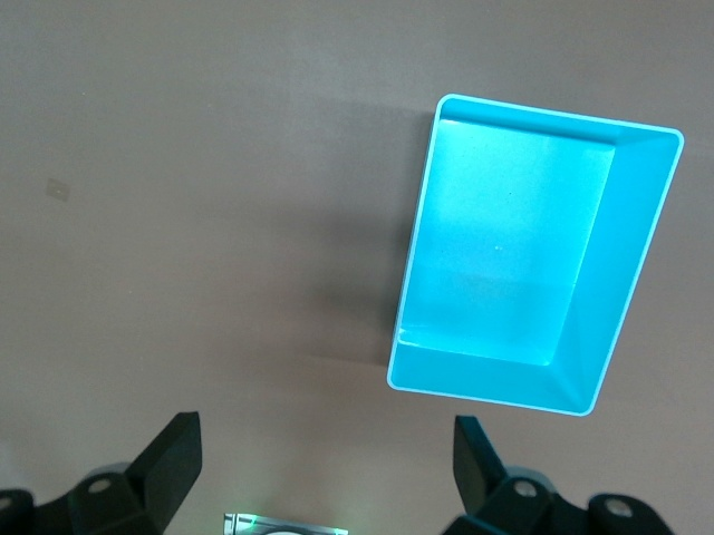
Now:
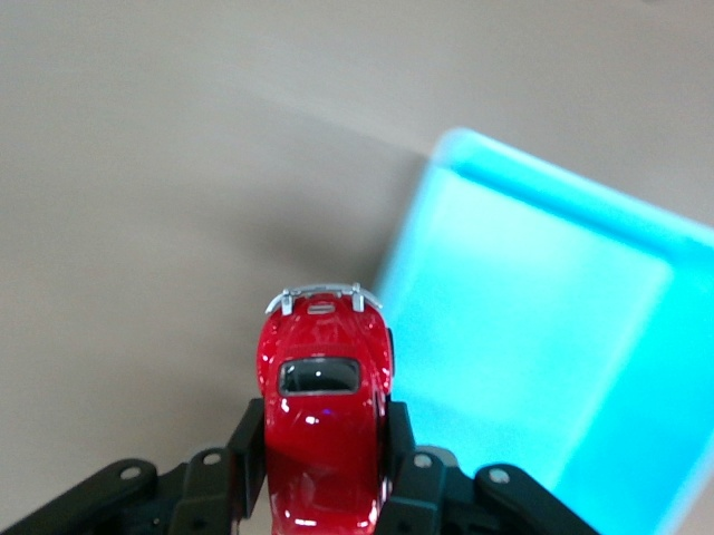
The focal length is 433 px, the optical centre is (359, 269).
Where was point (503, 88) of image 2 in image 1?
[478, 55]
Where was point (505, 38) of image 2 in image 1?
[473, 23]
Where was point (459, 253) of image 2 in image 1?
[469, 170]
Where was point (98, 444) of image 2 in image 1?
[261, 337]
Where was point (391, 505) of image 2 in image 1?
on the gripper
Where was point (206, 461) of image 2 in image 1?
on the gripper
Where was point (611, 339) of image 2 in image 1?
[586, 209]
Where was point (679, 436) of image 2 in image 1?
[627, 254]
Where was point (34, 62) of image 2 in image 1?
[191, 105]
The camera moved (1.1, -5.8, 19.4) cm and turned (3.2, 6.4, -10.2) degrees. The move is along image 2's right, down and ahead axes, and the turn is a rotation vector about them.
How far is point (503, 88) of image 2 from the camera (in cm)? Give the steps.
Same point in image 1: (478, 55)
Lens distortion: small
With the camera's turn undone = (478, 55) rotated by (-3.2, -6.4, 10.2) degrees = (457, 108)
Disparity in x = 457 - 503 = -46 px
Pixels from centre = 457 - 359 = 98 px
Depth = (focal length * move right - pixels from centre * move ahead) / disparity = (433 * 1.1 - 98 * 19.4) / (-46) = (476.3 - 1901.2) / (-46) = -1424.9 / (-46) = 31.0 cm
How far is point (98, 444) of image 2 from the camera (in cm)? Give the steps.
Same point in image 1: (261, 337)
Lens distortion: small
With the camera's turn undone = (261, 337) rotated by (-3.2, -6.4, 10.2) degrees = (194, 341)
Disparity in y = 341 - 444 = -103 px
Pixels from centre = 341 - 269 = 72 px
Depth = (focal length * move down - pixels from centre * move ahead) / disparity = (433 * (-5.8) - 72 * 19.4) / (-103) = (-2511.4 - 1396.8) / (-103) = -3908.2 / (-103) = 37.9 cm
